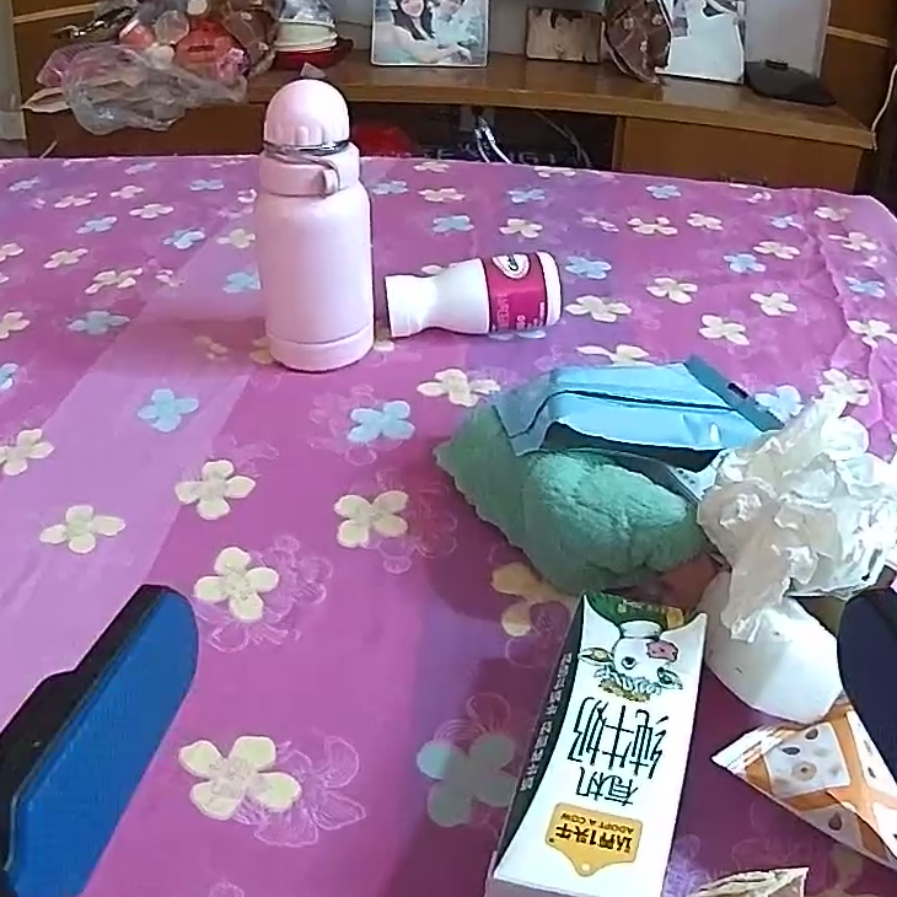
Q: If you number the objects in this photo along a horizontal line so that the pink bottle at (312, 211) gets a larger number than the small white bottle at (510, 290), do you start counting from the left or right?
A: right
Q: On a slide of this picture viewed from its reverse side, which way from the small white bottle at (510, 290) is the pink bottle at (312, 211), right or left?
A: right
